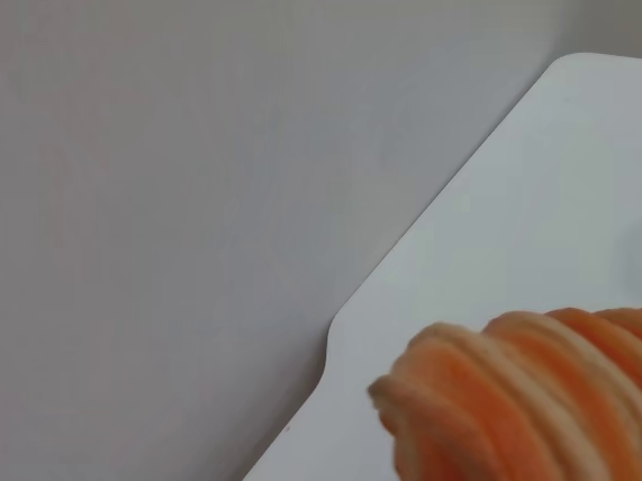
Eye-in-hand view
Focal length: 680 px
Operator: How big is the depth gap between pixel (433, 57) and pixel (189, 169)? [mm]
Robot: 148 mm.
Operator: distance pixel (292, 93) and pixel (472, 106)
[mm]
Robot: 221 mm.
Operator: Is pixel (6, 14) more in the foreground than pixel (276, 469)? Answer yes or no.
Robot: Yes.
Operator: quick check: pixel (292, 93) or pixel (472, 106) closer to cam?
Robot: Pixel (292, 93).
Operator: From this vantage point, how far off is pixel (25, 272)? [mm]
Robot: 264 mm.
